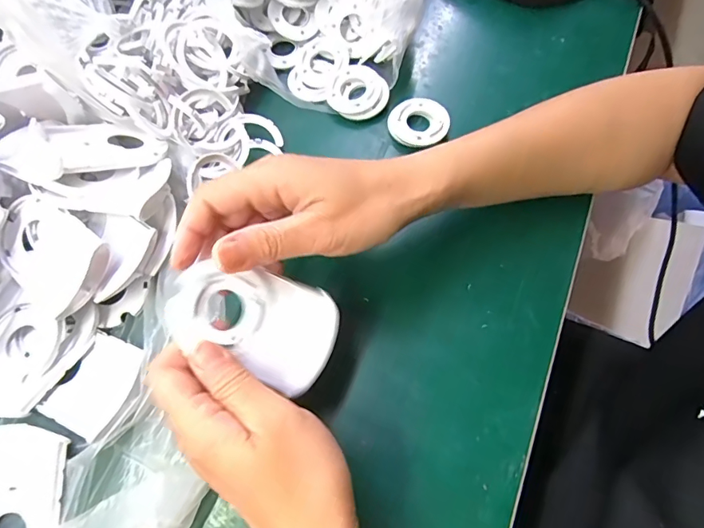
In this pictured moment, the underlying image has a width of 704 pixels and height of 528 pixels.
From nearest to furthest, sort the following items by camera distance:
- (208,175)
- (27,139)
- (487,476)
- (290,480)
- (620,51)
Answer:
(290,480), (487,476), (27,139), (208,175), (620,51)

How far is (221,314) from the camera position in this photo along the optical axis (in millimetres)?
239

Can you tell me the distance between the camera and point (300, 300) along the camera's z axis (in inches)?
9.90

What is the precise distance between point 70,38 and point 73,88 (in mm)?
41

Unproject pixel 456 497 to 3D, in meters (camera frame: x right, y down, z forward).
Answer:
(0.059, 0.132, 0.260)

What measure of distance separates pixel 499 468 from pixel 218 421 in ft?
0.53

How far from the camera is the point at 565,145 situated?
283 mm

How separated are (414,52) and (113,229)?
29.0 centimetres

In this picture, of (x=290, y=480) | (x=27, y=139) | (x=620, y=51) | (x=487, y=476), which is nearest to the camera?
(x=290, y=480)

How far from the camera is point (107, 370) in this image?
295mm

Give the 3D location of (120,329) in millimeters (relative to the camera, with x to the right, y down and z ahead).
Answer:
(-157, 44, 311)

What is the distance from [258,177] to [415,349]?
0.479 feet

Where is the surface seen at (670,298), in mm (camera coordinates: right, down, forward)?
(718, 78, 1037)

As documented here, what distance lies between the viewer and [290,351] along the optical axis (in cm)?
24.8

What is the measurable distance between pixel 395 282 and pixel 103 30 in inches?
10.93

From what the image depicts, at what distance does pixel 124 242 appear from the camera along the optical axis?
298 millimetres

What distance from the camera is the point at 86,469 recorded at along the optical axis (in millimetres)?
259

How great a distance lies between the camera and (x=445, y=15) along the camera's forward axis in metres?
0.43

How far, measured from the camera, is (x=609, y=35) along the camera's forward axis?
0.40 m

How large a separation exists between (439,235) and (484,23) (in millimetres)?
227

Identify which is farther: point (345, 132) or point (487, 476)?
point (345, 132)

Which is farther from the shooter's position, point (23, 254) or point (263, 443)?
point (23, 254)

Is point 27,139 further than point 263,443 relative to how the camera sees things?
Yes
